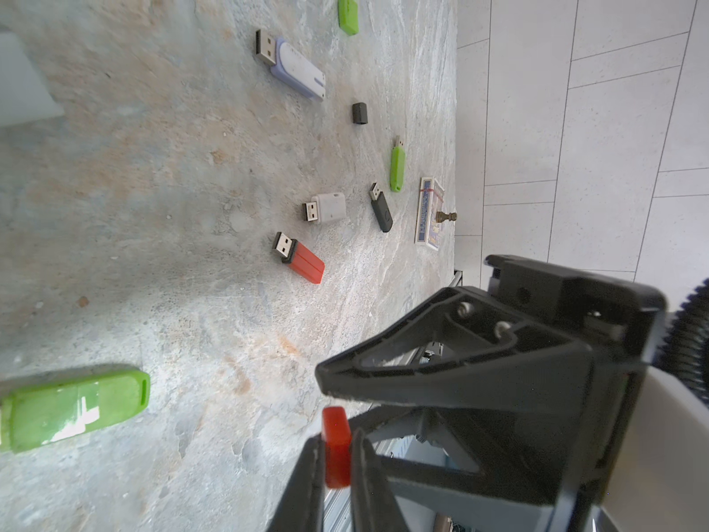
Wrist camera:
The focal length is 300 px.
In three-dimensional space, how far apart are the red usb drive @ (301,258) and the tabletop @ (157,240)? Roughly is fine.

0.09 metres

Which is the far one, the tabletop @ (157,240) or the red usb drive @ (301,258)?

The red usb drive

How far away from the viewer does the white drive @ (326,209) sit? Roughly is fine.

0.22 metres

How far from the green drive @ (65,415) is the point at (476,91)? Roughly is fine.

0.68 metres

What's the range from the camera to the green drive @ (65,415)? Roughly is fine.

0.09 metres

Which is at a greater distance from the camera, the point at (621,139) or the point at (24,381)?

The point at (621,139)

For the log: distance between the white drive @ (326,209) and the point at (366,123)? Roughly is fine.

0.09 metres

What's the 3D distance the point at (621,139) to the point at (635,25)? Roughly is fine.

0.15 metres

